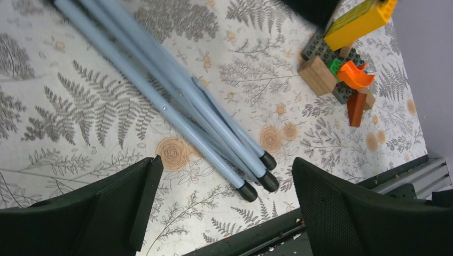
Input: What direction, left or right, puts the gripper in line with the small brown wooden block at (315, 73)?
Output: Going by the photo, right.
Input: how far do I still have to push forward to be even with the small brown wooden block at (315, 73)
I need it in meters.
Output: Still 0.229 m.
